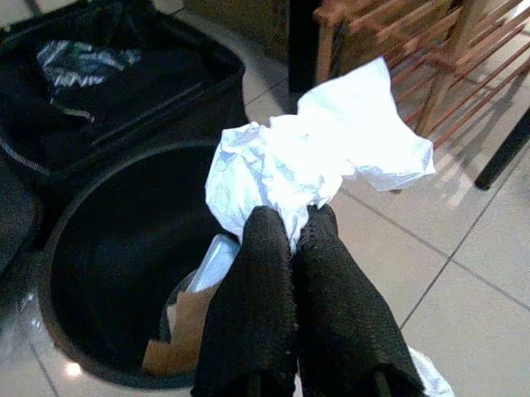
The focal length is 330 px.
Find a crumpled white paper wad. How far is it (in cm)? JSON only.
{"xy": [318, 165], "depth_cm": 10.1}
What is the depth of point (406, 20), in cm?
47.9
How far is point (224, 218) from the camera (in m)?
0.11
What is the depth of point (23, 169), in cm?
39.2
